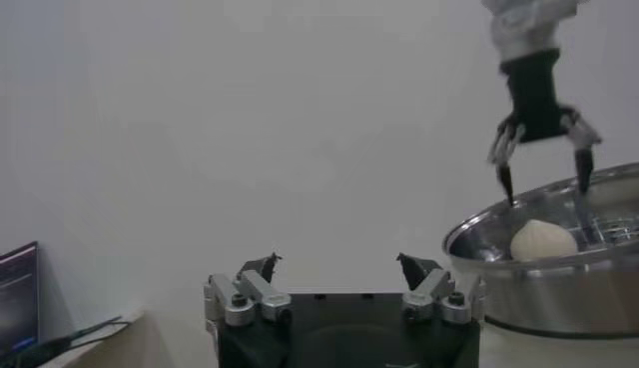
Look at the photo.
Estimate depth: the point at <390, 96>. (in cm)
about 66.9 cm
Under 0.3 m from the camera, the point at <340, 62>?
no
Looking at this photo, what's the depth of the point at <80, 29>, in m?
about 0.737 m
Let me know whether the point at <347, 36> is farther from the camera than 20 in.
yes
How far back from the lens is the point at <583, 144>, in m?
about 0.392 m
